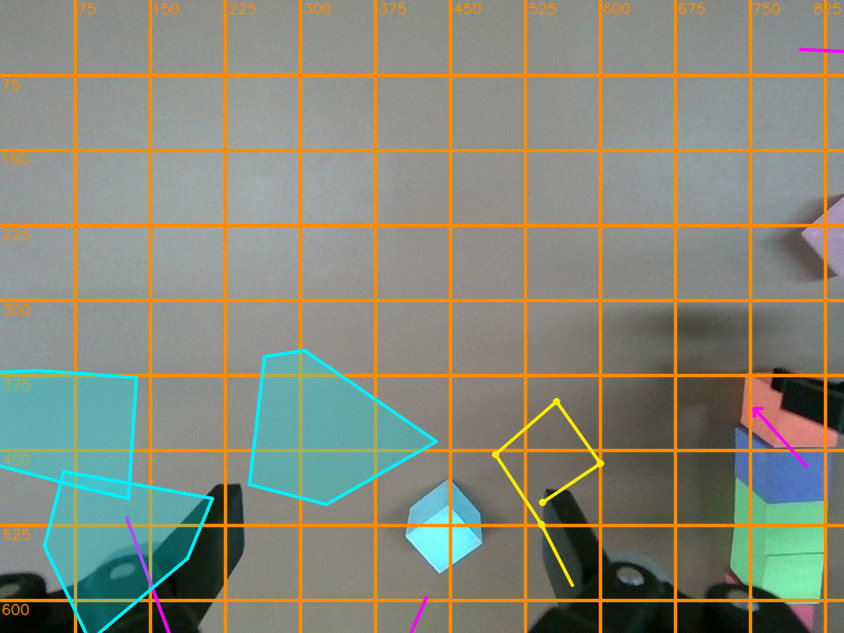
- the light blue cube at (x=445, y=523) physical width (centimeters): 8.4
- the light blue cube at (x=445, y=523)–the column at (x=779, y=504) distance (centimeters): 34.9
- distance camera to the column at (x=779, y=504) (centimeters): 52.6
